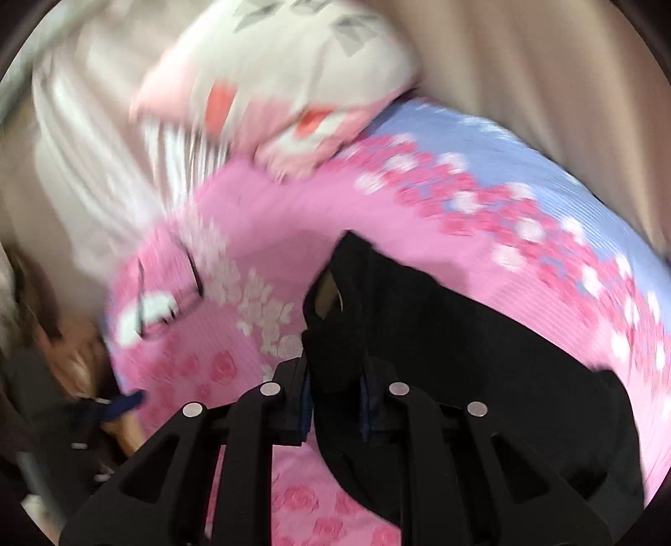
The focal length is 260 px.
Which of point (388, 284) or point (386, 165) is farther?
point (386, 165)

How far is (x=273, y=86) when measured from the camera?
26.8 centimetres

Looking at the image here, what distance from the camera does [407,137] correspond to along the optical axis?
1.134 ft

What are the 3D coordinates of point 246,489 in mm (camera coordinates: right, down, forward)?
(-19, 47, 40)

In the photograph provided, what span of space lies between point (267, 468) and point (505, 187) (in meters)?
0.361

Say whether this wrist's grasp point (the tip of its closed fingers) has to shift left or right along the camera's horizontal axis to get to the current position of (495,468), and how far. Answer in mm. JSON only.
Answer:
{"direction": "right", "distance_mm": 39}

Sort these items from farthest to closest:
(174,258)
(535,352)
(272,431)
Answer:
(174,258) > (535,352) > (272,431)

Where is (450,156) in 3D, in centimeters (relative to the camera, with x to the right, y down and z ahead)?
(16.2, -16.5, 31.2)

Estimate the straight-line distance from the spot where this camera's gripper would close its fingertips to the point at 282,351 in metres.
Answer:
0.142

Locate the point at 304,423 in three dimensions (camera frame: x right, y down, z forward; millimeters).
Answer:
(-9, 45, 70)

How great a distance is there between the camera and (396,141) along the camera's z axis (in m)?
0.347

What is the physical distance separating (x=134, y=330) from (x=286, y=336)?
0.878 ft

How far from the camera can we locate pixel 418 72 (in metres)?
0.320

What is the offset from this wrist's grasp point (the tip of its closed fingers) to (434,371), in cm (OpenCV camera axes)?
(8.4, 4.6, 7.1)

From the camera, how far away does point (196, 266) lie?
0.341m

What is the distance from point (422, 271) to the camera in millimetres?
242

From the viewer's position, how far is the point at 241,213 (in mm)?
363

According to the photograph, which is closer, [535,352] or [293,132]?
[535,352]

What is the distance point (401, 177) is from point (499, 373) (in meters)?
0.259

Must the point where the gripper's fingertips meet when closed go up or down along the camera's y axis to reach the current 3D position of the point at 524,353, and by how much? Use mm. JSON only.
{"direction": "down", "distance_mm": 37}

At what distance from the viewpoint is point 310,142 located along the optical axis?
0.317 metres

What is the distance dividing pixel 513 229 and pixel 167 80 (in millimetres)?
481

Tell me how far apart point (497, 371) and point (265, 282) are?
0.262 metres

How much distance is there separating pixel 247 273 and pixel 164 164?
282 millimetres

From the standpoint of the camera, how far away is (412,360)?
0.686 feet

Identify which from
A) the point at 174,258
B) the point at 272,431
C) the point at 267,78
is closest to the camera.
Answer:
the point at 272,431
